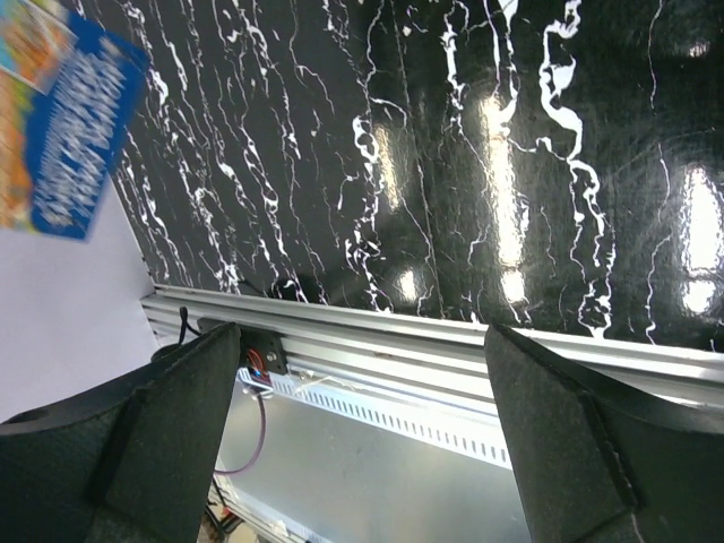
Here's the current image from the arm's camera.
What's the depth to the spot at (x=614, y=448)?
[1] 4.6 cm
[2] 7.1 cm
[2]
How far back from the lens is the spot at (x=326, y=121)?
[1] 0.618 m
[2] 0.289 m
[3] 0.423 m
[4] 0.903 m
[3]
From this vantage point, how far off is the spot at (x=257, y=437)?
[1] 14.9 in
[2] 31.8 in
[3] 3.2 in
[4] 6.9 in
[2]
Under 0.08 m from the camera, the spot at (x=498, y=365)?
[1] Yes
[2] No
[2]
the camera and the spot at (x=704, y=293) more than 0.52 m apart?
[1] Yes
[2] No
[2]
